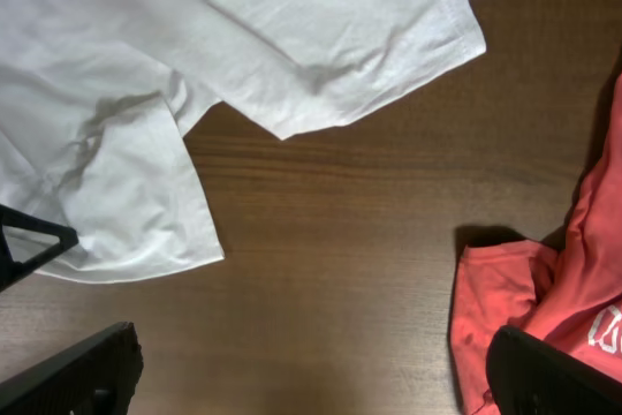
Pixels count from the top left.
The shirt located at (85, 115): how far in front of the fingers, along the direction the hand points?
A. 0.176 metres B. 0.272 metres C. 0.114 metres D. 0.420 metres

B. 0.272 metres

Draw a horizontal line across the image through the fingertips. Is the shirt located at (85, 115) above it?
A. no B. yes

B. yes

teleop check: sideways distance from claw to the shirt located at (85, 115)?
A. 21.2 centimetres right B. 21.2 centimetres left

B. 21.2 centimetres left

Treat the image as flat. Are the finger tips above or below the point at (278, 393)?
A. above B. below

A. above

